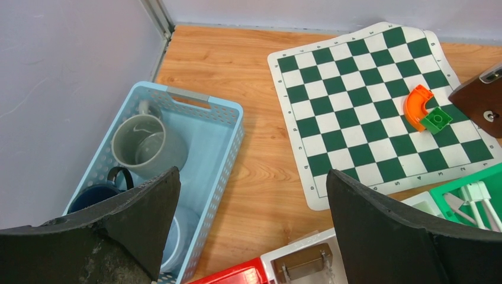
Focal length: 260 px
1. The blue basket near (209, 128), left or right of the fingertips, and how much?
Left 8.7 centimeters
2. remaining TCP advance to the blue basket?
25.1 centimeters
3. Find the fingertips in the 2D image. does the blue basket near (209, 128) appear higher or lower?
Higher
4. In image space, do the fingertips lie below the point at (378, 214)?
No
